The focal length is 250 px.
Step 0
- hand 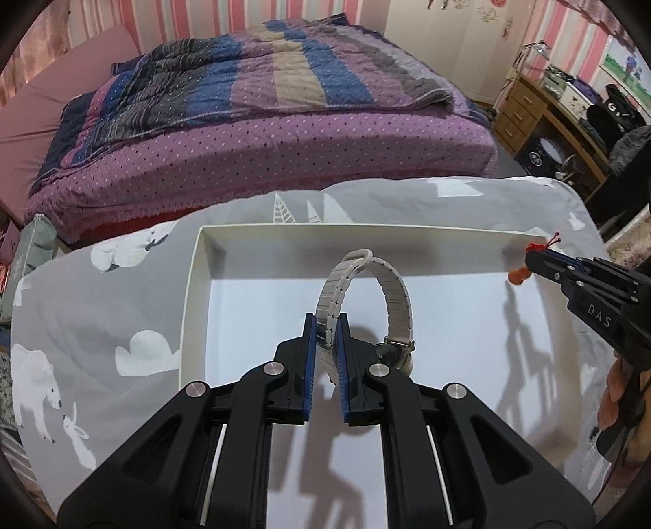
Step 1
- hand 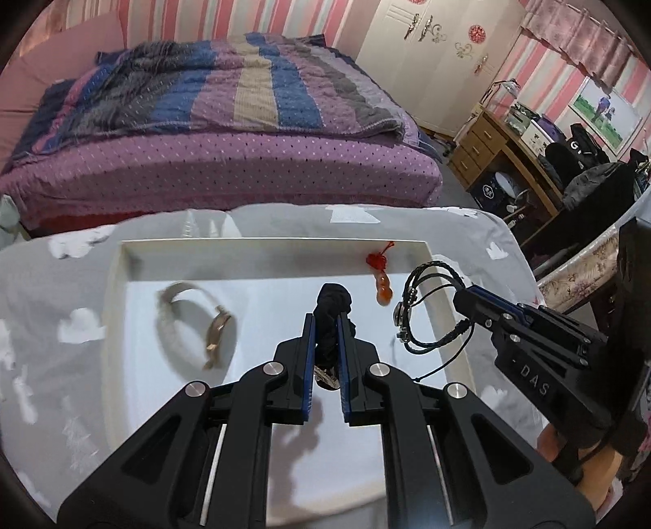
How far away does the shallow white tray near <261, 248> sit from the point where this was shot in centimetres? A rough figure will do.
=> 22
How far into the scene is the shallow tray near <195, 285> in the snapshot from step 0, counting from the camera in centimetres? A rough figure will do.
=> 15
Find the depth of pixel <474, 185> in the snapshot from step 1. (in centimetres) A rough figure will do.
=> 194
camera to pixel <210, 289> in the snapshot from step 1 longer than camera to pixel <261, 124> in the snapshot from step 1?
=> Nope
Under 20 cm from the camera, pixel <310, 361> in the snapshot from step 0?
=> Yep
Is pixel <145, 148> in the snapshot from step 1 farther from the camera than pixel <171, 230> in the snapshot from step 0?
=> Yep
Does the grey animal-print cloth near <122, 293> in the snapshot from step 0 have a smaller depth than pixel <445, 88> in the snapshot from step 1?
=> Yep
